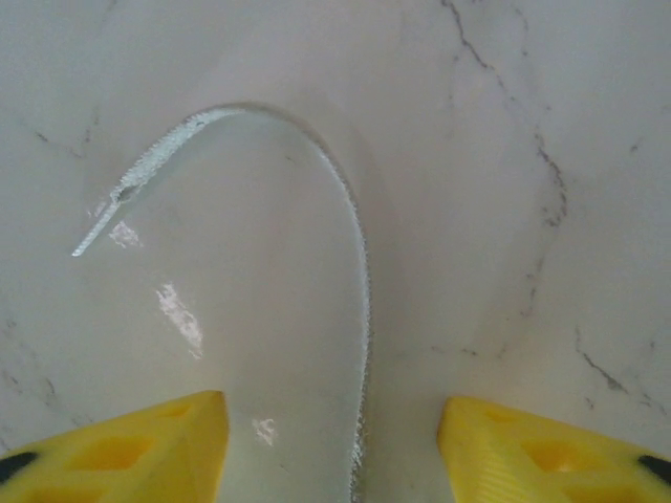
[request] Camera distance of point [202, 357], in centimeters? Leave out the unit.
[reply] 9.7
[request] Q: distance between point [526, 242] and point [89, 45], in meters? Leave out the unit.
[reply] 0.099
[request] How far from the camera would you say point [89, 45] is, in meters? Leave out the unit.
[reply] 0.085
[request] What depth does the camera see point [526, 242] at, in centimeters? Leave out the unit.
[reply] 8.2
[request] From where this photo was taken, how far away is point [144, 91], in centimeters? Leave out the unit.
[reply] 8.6
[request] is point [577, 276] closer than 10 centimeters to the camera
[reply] Yes.
